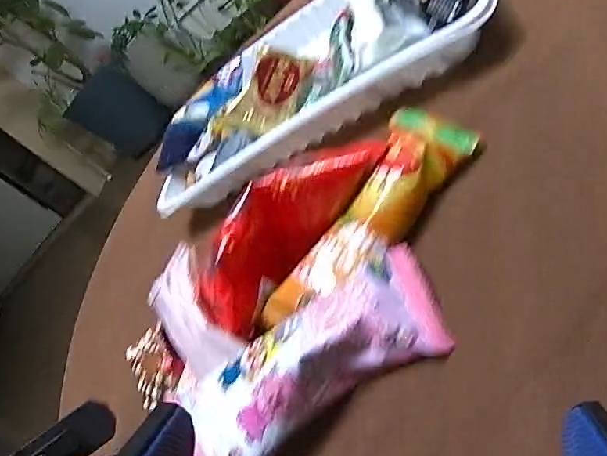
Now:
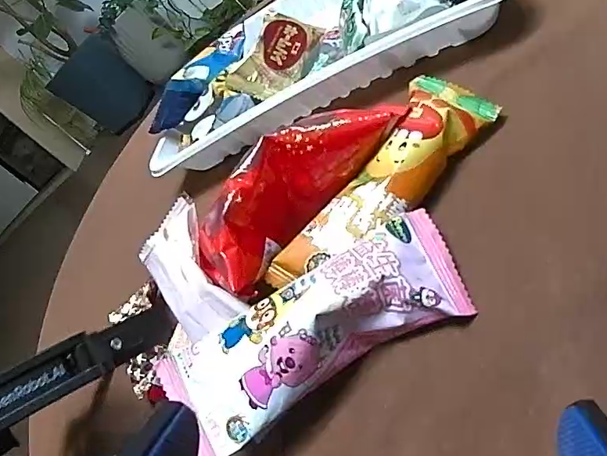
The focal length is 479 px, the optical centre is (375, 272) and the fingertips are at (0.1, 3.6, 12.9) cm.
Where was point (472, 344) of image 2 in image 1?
[450, 376]
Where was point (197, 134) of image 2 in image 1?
[200, 172]
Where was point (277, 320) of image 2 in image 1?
[267, 361]
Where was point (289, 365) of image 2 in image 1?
[279, 403]
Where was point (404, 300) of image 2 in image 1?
[382, 338]
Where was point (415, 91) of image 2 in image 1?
[395, 127]
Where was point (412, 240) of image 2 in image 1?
[392, 278]
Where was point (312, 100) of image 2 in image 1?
[304, 137]
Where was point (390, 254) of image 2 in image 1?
[370, 294]
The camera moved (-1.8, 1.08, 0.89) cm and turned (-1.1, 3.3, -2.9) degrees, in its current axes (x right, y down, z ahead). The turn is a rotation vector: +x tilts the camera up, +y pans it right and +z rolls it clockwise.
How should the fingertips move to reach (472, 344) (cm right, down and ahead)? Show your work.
In image 1: (450, 376)
Lens distortion: small
Corrected for the turn = (450, 376) rotated by (1.1, -3.3, 2.9) degrees = (417, 369)
Parallax in x = 417 - 472 = -55 px
Pixels from centre = 417 - 375 = 42 px
Depth = (focal length * move right - pixels from centre * move ahead) / parallax = (479 * (-1.8) - 42 * 0.89) / (-55) = (-862.2 - 37.38) / (-55) = -899.58 / (-55) = 16.4 cm
Right of the camera = (x - centre x) * depth / focal length = (472 - 375) * 16.4 / 479 = 3.3 cm
Down from the camera = (y - centre y) * depth / focal length = (344 - 272) * 16.4 / 479 = 2.5 cm
From the fingertips = (right, down, depth) - fingertips = (3.3, 2.5, 16.4) - (0.1, 3.6, 12.9) = (3.2, -1.1, 3.5) cm
Between the fingers? no
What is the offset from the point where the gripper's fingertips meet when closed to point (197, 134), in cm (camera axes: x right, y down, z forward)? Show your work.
In image 1: (200, 172)
Lens distortion: too large to triangulate
Depth ~ 31.4 cm
Right of the camera ~ -12.6 cm
Down from the camera ~ -9.8 cm
From the fingertips = (right, down, depth) - fingertips = (-12.6, -9.8, 31.4) - (0.1, 3.6, 12.9) = (-12.7, -13.4, 18.5) cm
Between the fingers? no
